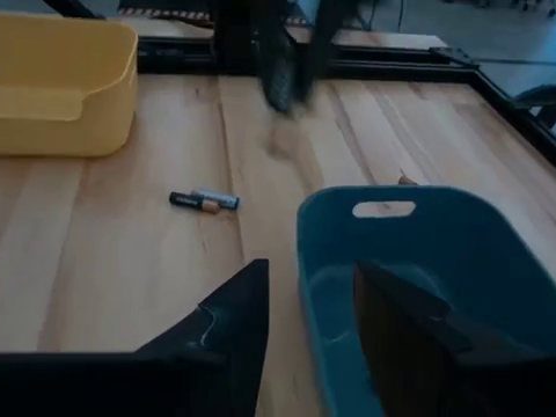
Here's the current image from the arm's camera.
nearer the camera? the surface at x=437, y=95 or the surface at x=1, y=204
Answer:
The surface at x=1, y=204
In terms of depth, which comes first from the camera: the surface at x=315, y=124 or the surface at x=331, y=221?
Answer:
The surface at x=331, y=221
How much is the distance from the surface at x=199, y=240 to the surface at x=331, y=221?
Answer:
111 mm
Is the surface at x=60, y=67 farther from the camera than the surface at x=199, y=240, or is it the other way around?
Answer:
The surface at x=60, y=67
distance camera the surface at x=151, y=132
Answer:
399 mm
Could you tell me how far apart the surface at x=1, y=204 and the surface at x=151, y=132 really are?
Answer:
153 mm
